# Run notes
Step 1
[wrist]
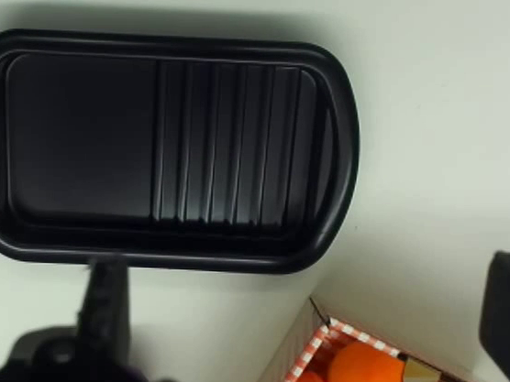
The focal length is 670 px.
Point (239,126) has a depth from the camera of 45 centimetres.
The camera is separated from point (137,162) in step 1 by 45 centimetres.
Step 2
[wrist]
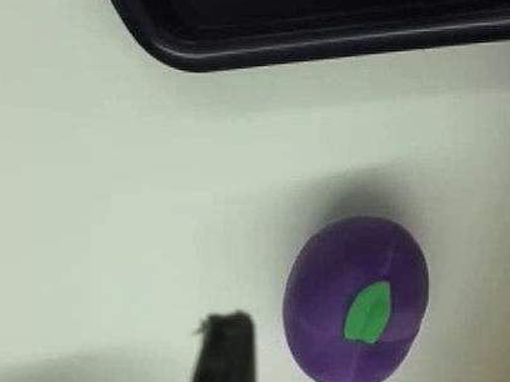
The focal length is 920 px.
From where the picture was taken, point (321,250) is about 41 centimetres away.
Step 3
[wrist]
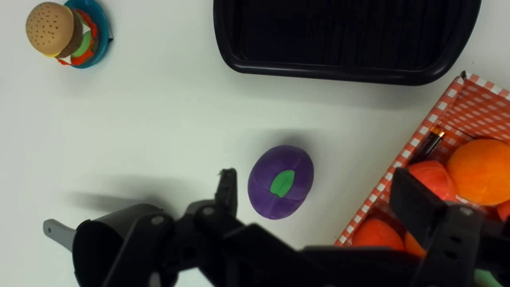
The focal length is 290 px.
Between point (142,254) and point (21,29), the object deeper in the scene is point (21,29).
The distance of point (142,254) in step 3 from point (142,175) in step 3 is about 35 centimetres.
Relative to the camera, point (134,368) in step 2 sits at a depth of 49 centimetres.
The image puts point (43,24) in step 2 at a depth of 46 centimetres.
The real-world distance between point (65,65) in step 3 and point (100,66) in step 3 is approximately 7 centimetres.
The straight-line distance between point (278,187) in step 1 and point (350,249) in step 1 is 7 centimetres.
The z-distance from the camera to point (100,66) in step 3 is 42 centimetres.
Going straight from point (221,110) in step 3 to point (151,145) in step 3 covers 12 centimetres.
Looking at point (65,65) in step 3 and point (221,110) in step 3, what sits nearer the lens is point (221,110) in step 3.
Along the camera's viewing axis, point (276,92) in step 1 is 45 centimetres out.
